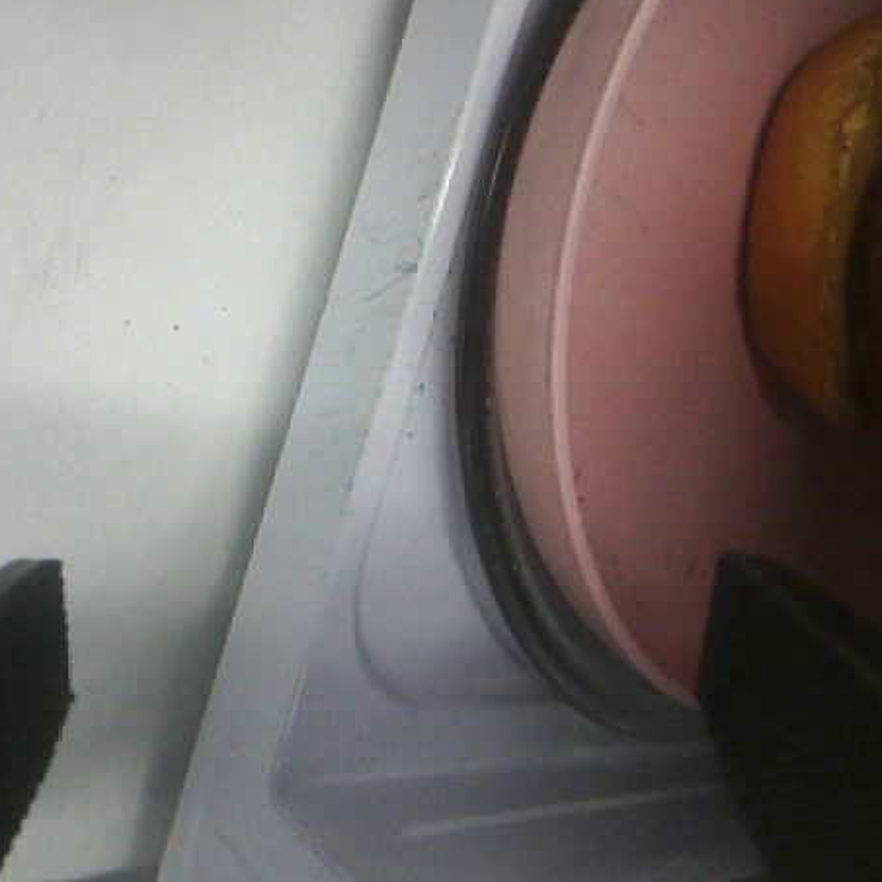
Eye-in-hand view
What's the horizontal offset of the burger from the tool tip in this view? Answer in a sentence.
Answer: The side offset from the fingertips to the burger works out to 4.3in right.
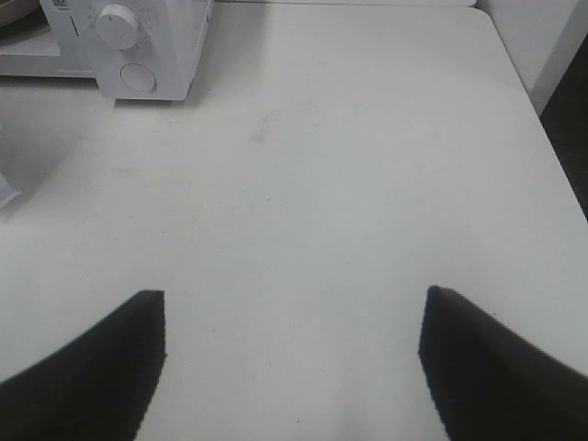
What's the horizontal offset of the round button located at (138, 77) from the tool tip in this view? Answer in a sentence.
Answer: The side offset from the fingertips to the round button located at (138, 77) works out to 6.2in left.
